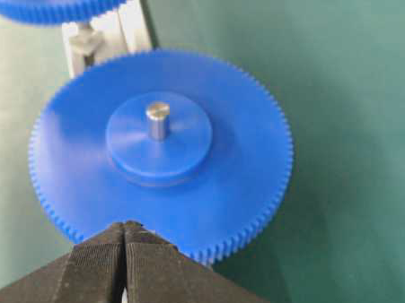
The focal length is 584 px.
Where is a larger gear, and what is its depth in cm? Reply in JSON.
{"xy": [159, 180], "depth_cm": 31.8}
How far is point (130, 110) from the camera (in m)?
0.34
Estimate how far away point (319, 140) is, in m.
0.40
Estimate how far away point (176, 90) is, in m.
0.36
